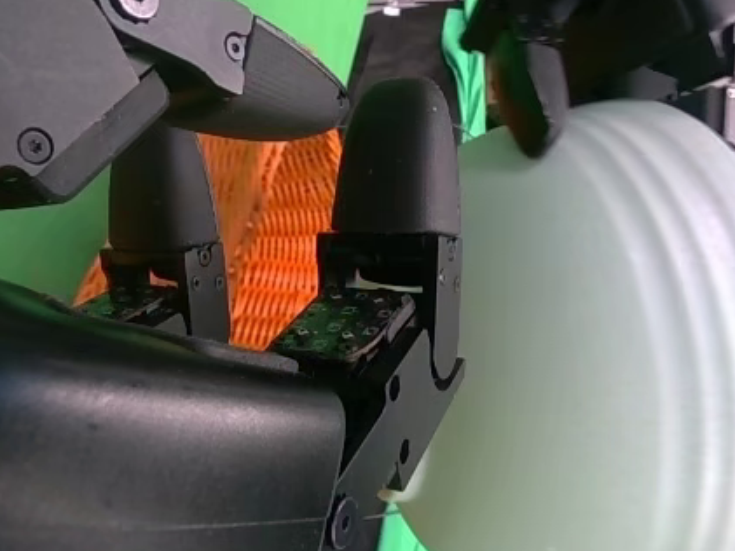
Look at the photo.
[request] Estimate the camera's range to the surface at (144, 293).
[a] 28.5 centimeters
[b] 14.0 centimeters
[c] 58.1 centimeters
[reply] b
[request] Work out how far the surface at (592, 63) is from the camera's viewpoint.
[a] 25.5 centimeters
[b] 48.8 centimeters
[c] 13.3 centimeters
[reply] a
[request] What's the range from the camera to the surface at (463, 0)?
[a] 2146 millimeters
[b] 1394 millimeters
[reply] b
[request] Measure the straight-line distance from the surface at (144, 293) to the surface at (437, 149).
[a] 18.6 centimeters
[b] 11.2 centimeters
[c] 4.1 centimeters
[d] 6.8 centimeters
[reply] d
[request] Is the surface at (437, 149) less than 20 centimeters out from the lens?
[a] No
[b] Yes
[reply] b
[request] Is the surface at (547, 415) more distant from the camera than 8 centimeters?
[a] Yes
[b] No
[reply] a
